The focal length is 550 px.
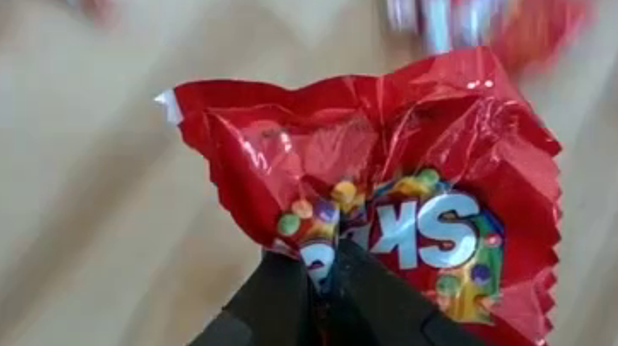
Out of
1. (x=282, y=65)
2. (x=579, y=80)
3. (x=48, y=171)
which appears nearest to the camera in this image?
(x=48, y=171)

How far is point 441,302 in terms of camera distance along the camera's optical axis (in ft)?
0.351

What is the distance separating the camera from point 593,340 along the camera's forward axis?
0.938 feet

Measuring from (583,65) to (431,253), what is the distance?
0.226 m

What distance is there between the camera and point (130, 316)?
0.194m

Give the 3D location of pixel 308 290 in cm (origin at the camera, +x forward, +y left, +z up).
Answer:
(8.4, 0.0, -1.8)

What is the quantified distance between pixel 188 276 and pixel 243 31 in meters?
0.097

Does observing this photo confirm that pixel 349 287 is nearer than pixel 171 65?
Yes

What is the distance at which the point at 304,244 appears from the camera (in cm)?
9.4

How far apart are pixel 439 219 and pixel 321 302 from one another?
0.030m

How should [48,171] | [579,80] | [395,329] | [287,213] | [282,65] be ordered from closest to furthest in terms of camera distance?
[395,329] → [287,213] → [48,171] → [282,65] → [579,80]

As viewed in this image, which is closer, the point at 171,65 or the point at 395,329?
the point at 395,329

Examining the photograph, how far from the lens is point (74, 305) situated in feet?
0.611

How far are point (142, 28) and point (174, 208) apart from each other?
0.223ft

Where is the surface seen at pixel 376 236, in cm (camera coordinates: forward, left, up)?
(10.5, -1.2, -1.2)

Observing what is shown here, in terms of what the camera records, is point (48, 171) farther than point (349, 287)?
Yes

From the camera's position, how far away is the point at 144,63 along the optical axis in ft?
0.653

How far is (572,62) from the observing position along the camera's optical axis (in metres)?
0.286

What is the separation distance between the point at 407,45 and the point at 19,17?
0.504ft

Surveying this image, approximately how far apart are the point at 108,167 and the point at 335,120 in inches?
4.65

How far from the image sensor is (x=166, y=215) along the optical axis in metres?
0.201

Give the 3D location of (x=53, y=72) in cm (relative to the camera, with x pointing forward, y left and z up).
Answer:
(18.6, 8.9, 3.5)

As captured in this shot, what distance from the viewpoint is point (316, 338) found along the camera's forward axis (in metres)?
0.094
